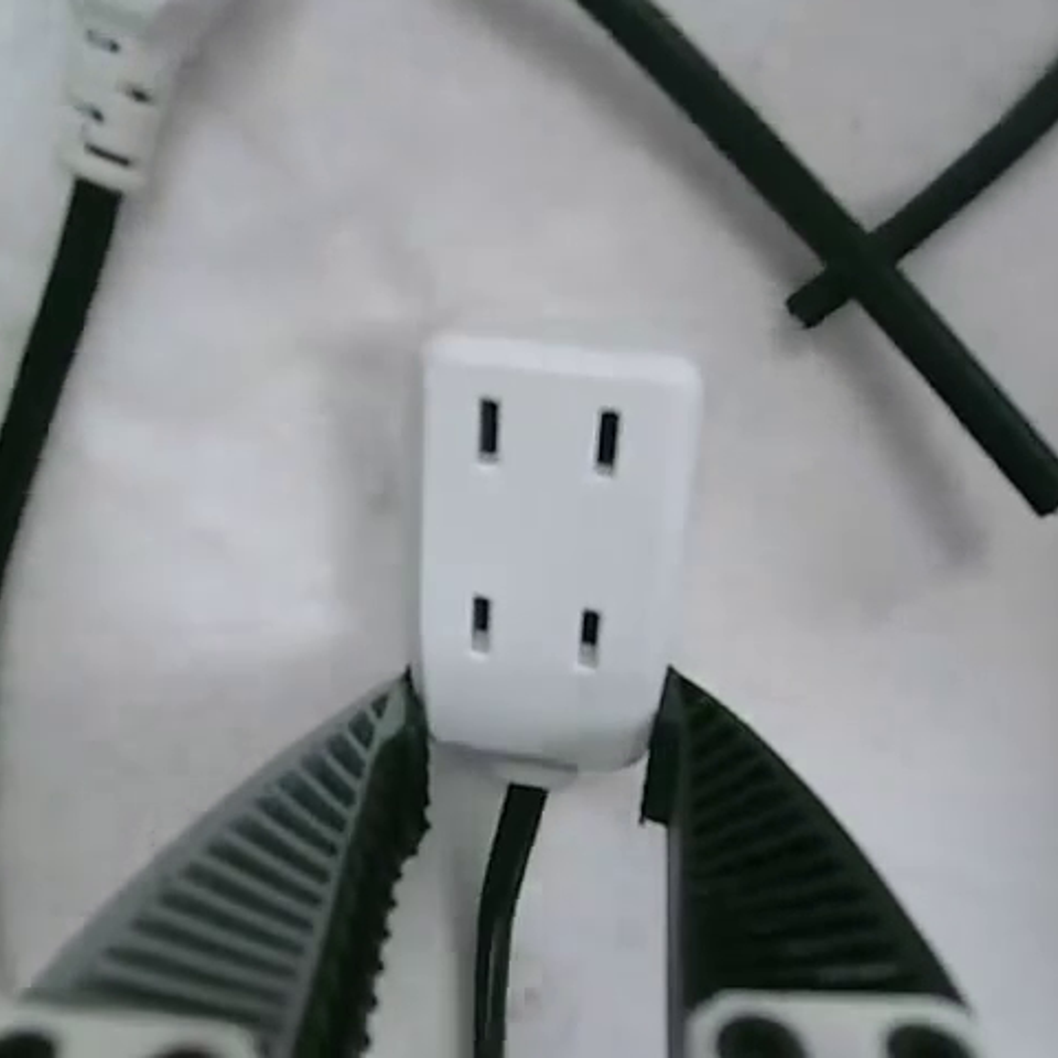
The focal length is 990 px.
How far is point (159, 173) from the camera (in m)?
0.11
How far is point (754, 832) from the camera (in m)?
0.09
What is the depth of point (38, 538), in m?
0.13
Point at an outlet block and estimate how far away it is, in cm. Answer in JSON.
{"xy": [558, 530], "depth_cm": 10.1}
